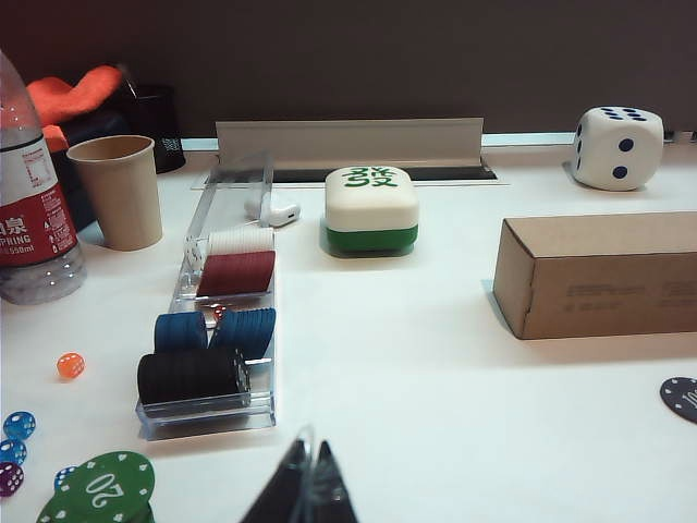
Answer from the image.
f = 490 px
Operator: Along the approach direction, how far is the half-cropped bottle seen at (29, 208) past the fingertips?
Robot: 27.3 cm
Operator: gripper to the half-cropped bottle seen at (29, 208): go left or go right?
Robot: left
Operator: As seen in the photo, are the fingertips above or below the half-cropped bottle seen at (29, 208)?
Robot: below
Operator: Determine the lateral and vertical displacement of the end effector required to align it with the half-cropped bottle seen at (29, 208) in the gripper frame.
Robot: left by 23.5 cm, down by 6.3 cm
